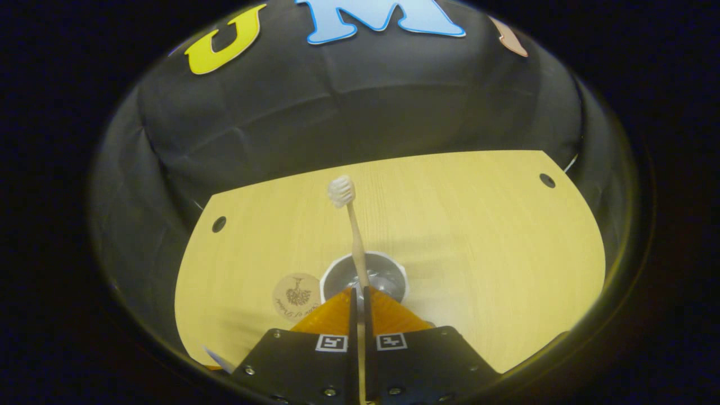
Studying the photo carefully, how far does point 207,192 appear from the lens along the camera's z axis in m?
0.548

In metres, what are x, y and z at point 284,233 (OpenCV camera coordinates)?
(-0.150, 0.059, 0.327)

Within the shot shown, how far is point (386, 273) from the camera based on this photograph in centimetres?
17.3

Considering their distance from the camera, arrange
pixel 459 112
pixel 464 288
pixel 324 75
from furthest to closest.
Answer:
pixel 459 112 → pixel 324 75 → pixel 464 288

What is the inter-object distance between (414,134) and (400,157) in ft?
0.274

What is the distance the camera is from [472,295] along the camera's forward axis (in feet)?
0.624

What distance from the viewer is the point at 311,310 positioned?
21.6cm

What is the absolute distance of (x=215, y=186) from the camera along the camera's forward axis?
0.528 m

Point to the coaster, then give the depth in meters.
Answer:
[296,295], 0.235 meters

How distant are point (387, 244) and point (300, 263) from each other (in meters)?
0.150

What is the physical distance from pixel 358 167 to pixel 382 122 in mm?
142

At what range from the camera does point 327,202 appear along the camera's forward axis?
0.367 m

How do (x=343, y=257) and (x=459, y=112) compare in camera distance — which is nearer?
(x=343, y=257)

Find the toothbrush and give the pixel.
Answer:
[359,251]

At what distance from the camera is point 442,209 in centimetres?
30.5

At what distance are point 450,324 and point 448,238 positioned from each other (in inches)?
6.09

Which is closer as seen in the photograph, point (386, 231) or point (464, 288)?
point (464, 288)

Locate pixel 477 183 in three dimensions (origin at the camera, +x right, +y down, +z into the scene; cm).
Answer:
(25.2, -5.9, 33.0)

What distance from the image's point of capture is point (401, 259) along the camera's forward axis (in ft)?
0.845
